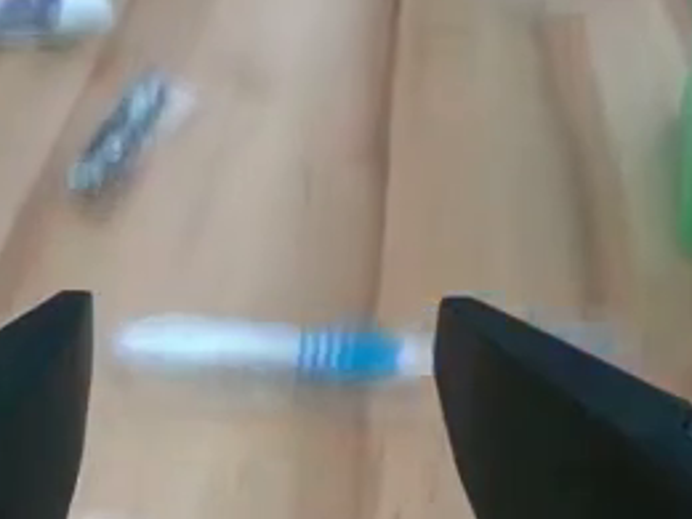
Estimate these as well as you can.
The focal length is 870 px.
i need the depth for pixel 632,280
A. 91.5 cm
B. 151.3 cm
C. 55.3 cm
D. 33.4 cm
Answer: D
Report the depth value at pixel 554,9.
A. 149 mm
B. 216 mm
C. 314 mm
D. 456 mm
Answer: D
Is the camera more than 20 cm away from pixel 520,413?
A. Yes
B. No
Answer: B
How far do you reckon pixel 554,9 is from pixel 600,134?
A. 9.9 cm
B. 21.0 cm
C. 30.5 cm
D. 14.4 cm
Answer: A
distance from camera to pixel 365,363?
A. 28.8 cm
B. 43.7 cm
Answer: A
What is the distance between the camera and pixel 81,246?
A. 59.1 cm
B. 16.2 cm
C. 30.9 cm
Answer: C
